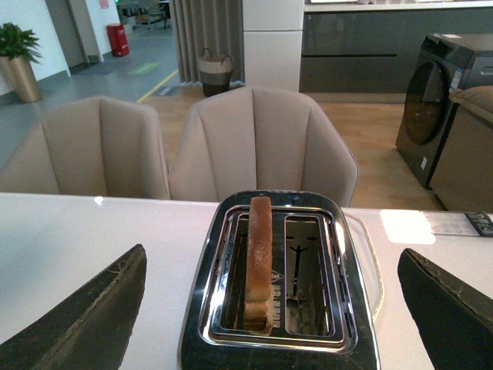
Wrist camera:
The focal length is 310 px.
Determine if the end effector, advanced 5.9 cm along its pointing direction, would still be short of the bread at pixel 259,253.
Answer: yes
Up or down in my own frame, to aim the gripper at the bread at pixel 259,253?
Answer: down
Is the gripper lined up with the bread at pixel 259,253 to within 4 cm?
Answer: no
